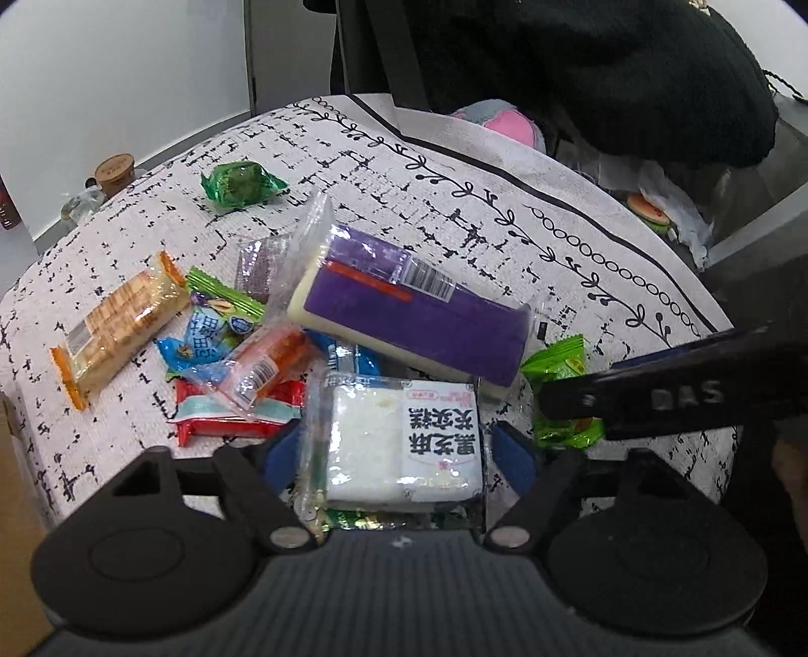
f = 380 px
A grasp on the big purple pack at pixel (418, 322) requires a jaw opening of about four centimetres.
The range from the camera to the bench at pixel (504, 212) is twenty-five centimetres.
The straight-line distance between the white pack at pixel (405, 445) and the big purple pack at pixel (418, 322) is five centimetres.
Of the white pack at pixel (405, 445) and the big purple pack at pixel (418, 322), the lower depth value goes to the white pack.
